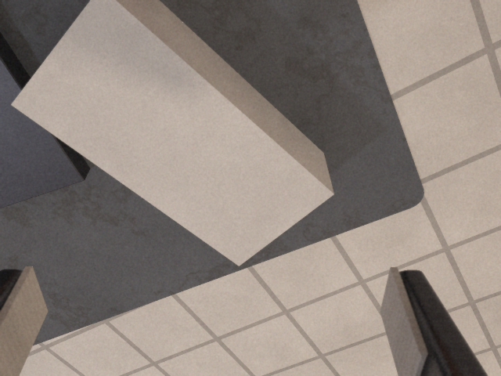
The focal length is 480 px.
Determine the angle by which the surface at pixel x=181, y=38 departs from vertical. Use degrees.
0

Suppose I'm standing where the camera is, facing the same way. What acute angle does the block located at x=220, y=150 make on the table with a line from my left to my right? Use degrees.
45

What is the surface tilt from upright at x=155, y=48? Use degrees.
90

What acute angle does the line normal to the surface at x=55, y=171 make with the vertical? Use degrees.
0

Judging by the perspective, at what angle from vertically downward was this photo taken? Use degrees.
35

